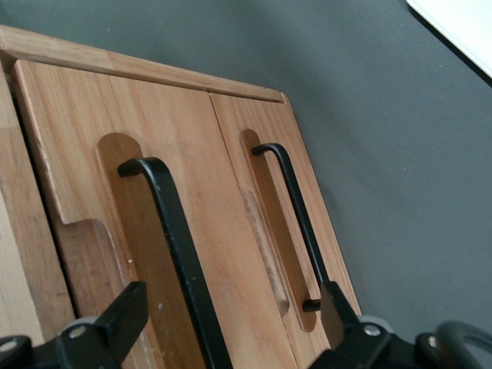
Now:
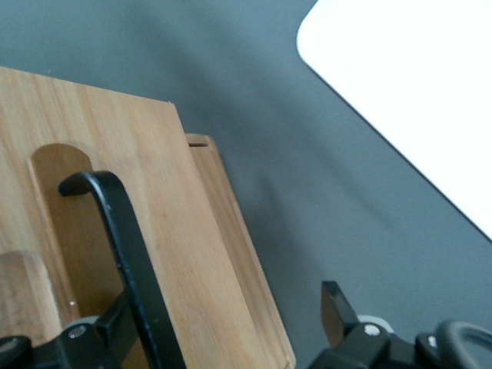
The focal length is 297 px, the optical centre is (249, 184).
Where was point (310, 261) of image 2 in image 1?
[391, 228]
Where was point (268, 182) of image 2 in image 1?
[349, 142]
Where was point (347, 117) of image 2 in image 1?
[454, 69]
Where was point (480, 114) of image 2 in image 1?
out of view
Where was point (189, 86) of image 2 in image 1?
[264, 37]
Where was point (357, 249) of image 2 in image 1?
[449, 217]
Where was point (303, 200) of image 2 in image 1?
[389, 162]
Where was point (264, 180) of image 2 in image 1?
[345, 140]
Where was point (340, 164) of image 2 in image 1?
[440, 124]
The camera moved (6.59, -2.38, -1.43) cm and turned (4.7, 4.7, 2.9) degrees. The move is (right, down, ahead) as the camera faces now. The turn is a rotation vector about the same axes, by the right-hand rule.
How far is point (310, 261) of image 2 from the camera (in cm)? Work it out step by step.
Same point in image 1: (391, 228)
Lens distortion: small
Corrected for the turn = (391, 228) rotated by (-4.7, -4.7, -2.9) degrees = (366, 245)
Disparity in x = 366 - 310 = 56 px
Pixels from centre = 366 - 249 = 117 px
Depth = (focal length * move right - pixels from centre * move ahead) / disparity = (297 * 6.59 - 117 * (-1.43)) / 56 = (1957.23 - (-167.31)) / 56 = 2124.54 / 56 = 37.9 cm
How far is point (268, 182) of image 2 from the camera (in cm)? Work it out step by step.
Same point in image 1: (349, 142)
Lens distortion: small
Corrected for the turn = (349, 142) rotated by (-4.7, -4.7, -2.9) degrees = (320, 163)
Disparity in x = 320 - 268 = 52 px
Pixels from centre = 320 - 249 = 71 px
Depth = (focal length * move right - pixels from centre * move ahead) / disparity = (297 * 6.59 - 71 * (-1.43)) / 52 = (1957.23 - (-101.53)) / 52 = 2058.76 / 52 = 39.6 cm
